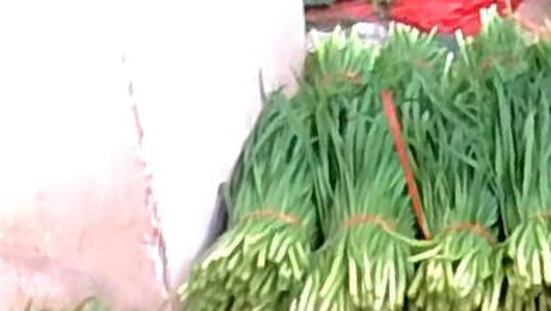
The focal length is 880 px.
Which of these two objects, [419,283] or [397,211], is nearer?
[419,283]

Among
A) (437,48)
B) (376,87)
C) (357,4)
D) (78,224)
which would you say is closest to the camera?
(78,224)

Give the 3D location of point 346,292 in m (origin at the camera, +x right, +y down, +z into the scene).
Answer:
(0.069, 0.132, 0.840)

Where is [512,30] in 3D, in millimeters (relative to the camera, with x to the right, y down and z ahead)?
(362, -191, 1319)

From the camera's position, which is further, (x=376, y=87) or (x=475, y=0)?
(x=475, y=0)

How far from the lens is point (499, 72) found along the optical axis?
3.941ft

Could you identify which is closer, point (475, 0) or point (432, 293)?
point (432, 293)

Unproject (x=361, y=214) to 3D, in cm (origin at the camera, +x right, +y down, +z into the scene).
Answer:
(9.1, 6.2, 91.9)

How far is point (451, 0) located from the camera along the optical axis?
208.9 centimetres

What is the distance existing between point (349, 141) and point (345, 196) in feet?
0.228

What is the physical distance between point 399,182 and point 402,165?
2.3 cm

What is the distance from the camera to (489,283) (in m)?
0.827

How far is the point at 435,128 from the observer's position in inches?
41.88

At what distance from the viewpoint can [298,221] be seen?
0.970 metres

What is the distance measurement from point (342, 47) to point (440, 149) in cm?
39.9

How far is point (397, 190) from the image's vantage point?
3.227 ft

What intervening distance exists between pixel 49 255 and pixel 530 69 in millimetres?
701

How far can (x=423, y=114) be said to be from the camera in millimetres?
1067

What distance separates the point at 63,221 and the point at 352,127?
0.344 m

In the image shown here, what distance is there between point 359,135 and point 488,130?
173 mm

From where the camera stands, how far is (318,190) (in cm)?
100.8

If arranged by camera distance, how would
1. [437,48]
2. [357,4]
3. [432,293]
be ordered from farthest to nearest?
[357,4]
[437,48]
[432,293]

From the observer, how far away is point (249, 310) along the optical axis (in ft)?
2.912
